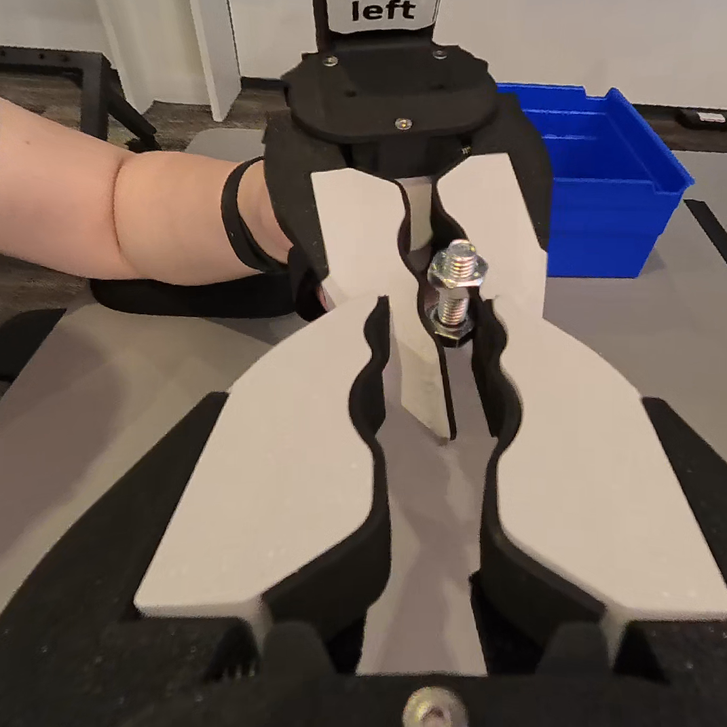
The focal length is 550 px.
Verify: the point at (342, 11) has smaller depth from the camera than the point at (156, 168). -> Yes.
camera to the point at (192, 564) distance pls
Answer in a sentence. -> Along the camera's viewing axis, the point at (192, 564) is 7.0 cm out.
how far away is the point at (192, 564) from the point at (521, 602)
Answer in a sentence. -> Measured in 3D, the distance from the point at (521, 602) to the point at (192, 564) is 4.1 cm.
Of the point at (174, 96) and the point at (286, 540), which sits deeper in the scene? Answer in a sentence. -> Comparing the point at (286, 540) and the point at (174, 96), the more distant object is the point at (174, 96).
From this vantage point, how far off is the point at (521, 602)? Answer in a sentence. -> In camera coordinates, the point at (521, 602) has a depth of 7.0 cm.
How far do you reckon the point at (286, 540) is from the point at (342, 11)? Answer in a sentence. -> The real-world distance between the point at (286, 540) and the point at (342, 11) is approximately 18.2 cm.
